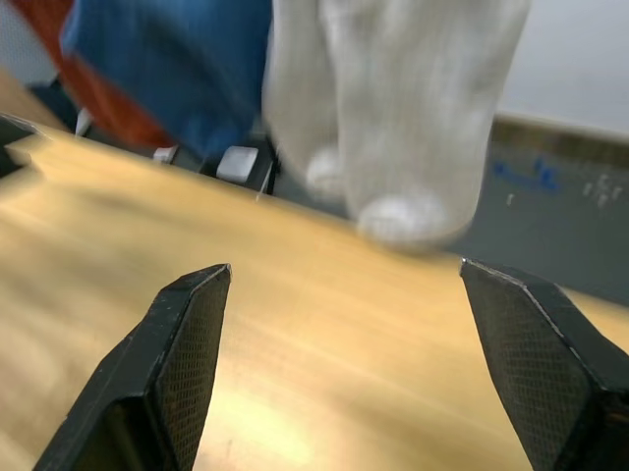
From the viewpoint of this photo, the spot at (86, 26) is 10.2 inches away.
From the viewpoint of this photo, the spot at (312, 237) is 13.9 inches away.
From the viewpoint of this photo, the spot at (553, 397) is 2.6 inches away.
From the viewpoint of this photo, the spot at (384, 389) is 10.9 inches away.
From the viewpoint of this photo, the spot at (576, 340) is 2.5 inches away.
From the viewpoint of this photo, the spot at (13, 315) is 14.7 inches away.
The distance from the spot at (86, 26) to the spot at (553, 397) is 12.8 inches.
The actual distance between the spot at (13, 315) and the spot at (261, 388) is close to 10.7 inches.
